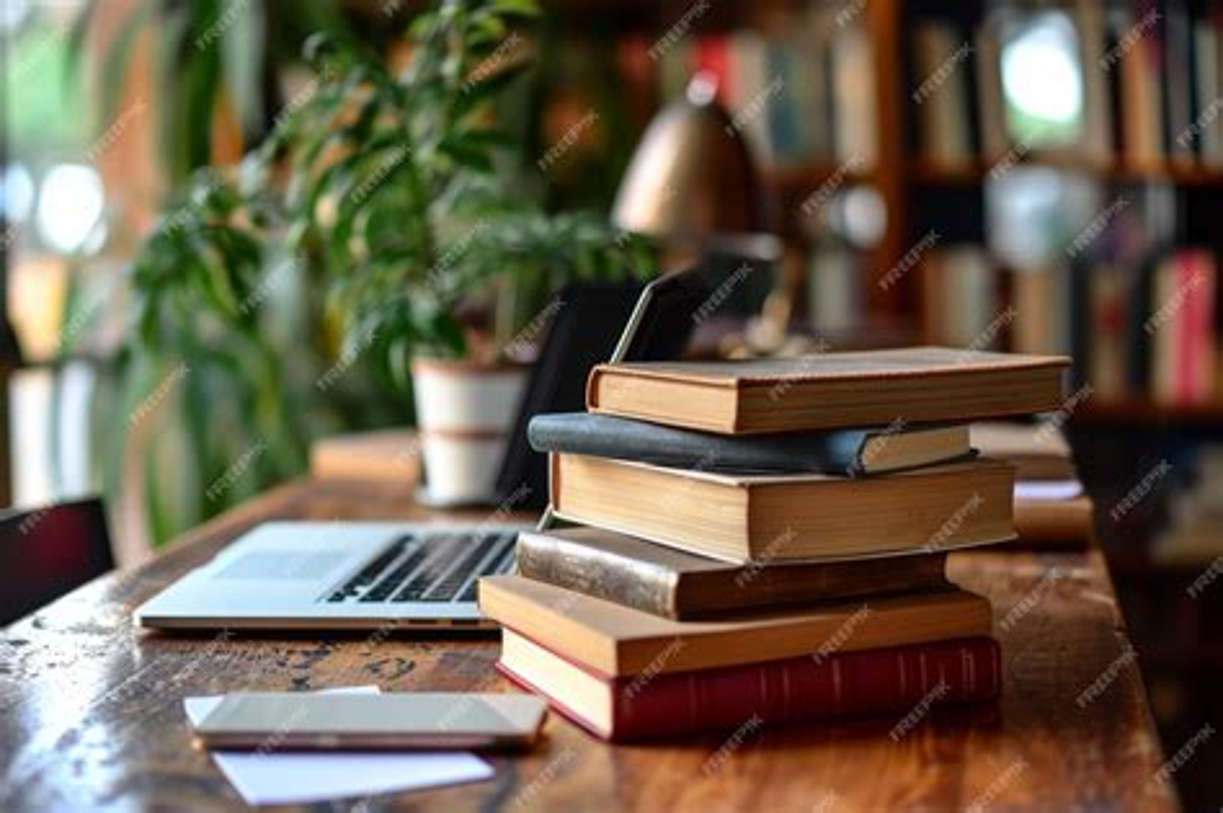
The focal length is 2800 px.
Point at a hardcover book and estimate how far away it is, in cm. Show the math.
Pixel: (718, 638)
Edge pixels: (481, 607), (986, 628)
Size in pixels = √((986 − 481)² + (628 − 607)²) = 505 px
Physical size ≈ 22.7 cm
Distance = focal length × physical size ÷ size in pixels = 2800 × 22.7 ÷ 505 = 125.9 cm
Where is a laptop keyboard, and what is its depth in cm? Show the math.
Pixel: (429, 569)
Edge pixels: (328, 597), (512, 548)
Size in pixels = √((512 − 328)² + (597 − 548)²) = 190 px
Physical size ≈ 10.6 cm
Distance = focal length × physical size ÷ size in pixels = 2800 × 10.6 ÷ 190 = 156.2 cm
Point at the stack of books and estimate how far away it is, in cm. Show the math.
Pixel: (765, 540)
Edge pixels: (491, 618), (1059, 401)
Size in pixels = √((1059 − 491)² + (618 − 401)²) = 608 px
Physical size ≈ 27.5 cm
Distance = focal length × physical size ÷ size in pixels = 2800 × 27.5 ÷ 608 = 126.6 cm
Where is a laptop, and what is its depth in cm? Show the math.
Pixel: (429, 553)
Edge pixels: (140, 625), (723, 285)
Size in pixels = √((723 − 140)² + (625 − 285)²) = 675 px
Physical size ≈ 37.4 cm
Distance = focal length × physical size ÷ size in pixels = 2800 × 37.4 ÷ 675 = 155.1 cm
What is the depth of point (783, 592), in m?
1.262
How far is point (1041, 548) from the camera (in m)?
1.668
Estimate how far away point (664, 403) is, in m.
1.285
